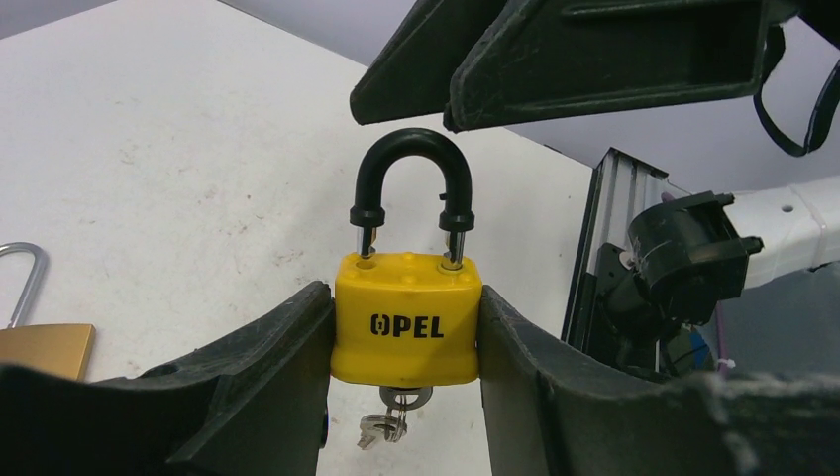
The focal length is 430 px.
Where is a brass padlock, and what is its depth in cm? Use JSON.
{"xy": [48, 347], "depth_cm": 28.7}
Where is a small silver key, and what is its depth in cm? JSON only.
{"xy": [392, 428], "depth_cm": 15.0}
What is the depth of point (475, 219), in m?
0.485
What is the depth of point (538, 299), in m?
0.435
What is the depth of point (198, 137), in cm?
46.3
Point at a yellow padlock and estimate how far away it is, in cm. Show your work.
Position in the image: (406, 293)
Edge pixels: (403, 387), (415, 128)
Apparent size = √((415 - 403)² + (387 - 128)²) = 259 px
Real size ≈ 7.5 cm
Depth = focal length × real size / apparent size = 430 × 7.5 / 259 = 12.5 cm
